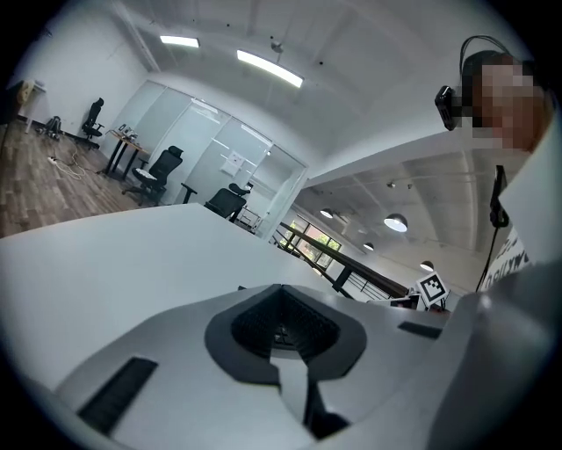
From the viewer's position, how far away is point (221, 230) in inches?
26.04

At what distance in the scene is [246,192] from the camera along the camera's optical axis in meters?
1.865

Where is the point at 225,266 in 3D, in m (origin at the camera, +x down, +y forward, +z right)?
(0.133, 0.371, -0.164)

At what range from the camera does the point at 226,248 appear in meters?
0.497

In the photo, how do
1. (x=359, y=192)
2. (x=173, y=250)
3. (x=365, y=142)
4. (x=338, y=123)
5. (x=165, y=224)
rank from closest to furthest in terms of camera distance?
(x=173, y=250) < (x=165, y=224) < (x=365, y=142) < (x=338, y=123) < (x=359, y=192)

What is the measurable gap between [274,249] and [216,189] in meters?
2.232

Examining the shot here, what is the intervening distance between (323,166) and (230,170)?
1.981m

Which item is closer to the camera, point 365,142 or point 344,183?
point 365,142

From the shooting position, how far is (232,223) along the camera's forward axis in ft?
3.137

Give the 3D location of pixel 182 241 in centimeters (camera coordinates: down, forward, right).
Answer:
(5.6, 33.8, -28.7)

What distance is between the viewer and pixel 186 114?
217.4 centimetres

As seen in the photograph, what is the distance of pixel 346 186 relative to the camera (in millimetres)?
4274

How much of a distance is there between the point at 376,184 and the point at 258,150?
328.2 cm

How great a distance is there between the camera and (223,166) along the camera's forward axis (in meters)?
2.545

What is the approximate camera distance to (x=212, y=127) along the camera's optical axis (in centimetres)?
236.2

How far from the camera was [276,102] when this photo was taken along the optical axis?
2.527m

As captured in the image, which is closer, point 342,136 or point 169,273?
point 169,273

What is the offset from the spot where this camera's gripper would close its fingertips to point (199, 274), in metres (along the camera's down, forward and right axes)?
(0.067, 0.158, -0.192)

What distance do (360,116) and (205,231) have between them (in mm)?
3157

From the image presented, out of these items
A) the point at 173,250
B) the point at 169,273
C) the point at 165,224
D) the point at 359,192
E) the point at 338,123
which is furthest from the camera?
the point at 359,192

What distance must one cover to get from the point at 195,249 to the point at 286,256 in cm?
72.2

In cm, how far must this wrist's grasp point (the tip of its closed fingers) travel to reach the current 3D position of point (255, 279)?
33.9

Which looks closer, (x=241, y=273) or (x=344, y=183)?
(x=241, y=273)

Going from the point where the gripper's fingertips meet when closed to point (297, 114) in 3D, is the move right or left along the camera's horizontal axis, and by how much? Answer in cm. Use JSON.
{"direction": "right", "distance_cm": 40.8}

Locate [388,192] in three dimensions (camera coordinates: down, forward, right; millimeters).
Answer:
(-872, 3154, 3121)

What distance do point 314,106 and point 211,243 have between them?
3369 mm

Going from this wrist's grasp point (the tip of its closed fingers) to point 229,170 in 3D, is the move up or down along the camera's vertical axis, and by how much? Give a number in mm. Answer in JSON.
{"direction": "up", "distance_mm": 1131}
